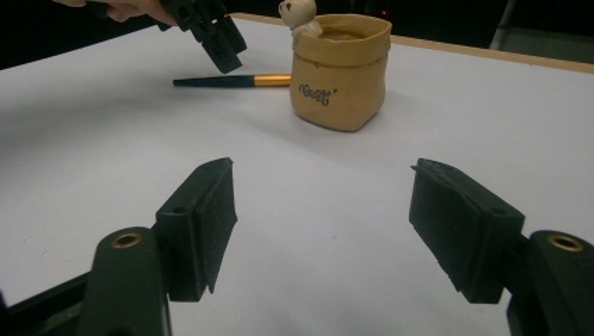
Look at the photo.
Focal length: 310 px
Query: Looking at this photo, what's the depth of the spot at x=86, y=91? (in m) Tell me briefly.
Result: About 0.366 m.
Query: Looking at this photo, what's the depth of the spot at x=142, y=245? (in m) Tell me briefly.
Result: About 0.063 m.
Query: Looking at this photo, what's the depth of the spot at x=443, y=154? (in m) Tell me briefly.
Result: About 0.230 m.
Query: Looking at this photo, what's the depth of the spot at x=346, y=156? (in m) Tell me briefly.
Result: About 0.236 m.
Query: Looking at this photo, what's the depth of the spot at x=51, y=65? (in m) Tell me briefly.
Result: About 0.446 m.
